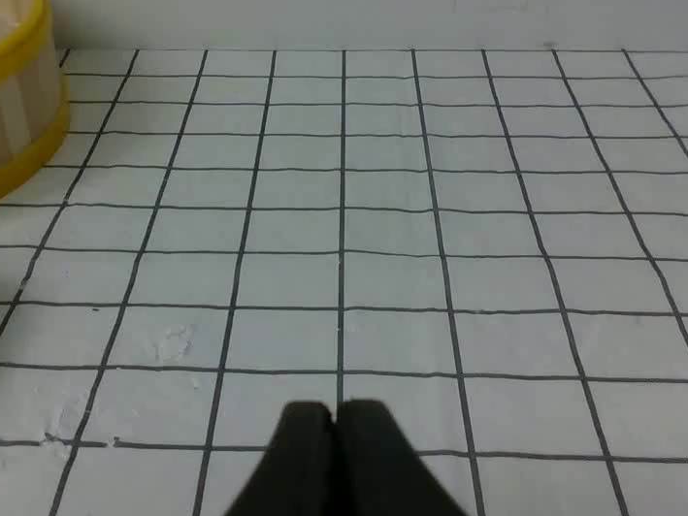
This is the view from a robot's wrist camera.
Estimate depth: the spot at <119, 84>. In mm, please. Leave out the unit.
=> 571
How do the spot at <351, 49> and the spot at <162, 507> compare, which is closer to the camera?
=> spot at <162, 507>
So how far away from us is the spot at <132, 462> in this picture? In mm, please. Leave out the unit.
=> 311
